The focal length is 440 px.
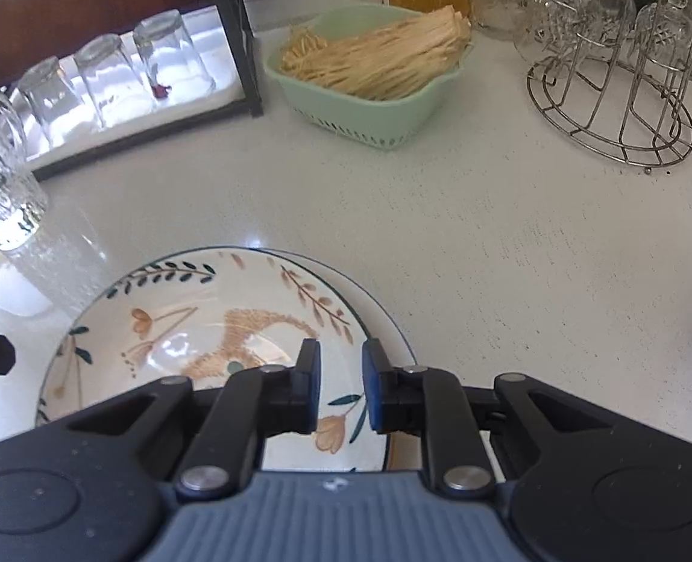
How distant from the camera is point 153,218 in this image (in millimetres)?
319

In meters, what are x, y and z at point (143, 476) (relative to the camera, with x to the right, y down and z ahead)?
(-0.028, 0.028, 0.054)

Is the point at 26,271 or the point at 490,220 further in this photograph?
the point at 26,271

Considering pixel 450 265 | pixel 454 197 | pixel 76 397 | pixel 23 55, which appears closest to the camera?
pixel 76 397

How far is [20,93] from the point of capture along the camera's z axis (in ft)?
1.110

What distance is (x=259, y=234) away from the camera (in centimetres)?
30.0

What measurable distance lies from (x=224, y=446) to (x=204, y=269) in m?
0.185

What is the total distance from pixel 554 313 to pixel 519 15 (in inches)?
12.41

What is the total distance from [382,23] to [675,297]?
31.9 centimetres

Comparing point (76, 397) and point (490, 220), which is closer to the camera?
point (76, 397)

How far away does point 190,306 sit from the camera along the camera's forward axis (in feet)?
0.788

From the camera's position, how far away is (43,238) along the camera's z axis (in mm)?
327

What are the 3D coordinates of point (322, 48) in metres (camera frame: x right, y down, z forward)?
(-0.017, -0.178, 0.309)

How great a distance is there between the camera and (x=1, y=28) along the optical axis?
0.289 m

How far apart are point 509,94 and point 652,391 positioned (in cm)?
27.2

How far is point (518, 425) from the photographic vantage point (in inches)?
2.91

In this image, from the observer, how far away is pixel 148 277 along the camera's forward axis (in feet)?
0.769

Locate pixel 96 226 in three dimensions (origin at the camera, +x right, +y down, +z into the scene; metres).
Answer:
(-0.205, -0.041, 0.322)

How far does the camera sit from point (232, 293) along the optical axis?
0.237 meters

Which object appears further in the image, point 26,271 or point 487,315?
point 26,271

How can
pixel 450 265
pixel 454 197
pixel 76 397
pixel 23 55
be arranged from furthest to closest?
pixel 23 55 > pixel 454 197 > pixel 450 265 > pixel 76 397

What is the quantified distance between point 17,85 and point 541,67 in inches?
21.14

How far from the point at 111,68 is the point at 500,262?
385 mm
